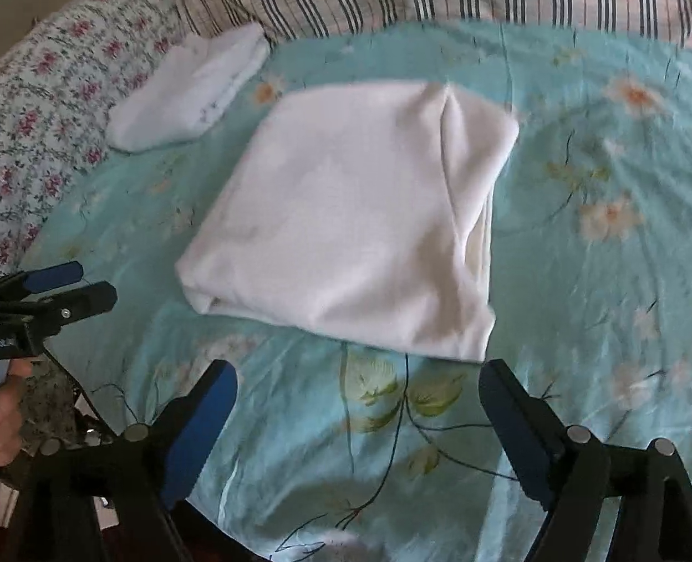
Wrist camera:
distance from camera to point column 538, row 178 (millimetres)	273
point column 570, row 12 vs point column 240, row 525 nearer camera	point column 240, row 525
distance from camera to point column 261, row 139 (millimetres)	325
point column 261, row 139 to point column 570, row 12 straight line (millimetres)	516
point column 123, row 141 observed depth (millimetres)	581
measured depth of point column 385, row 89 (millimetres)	321
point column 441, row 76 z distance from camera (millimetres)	403
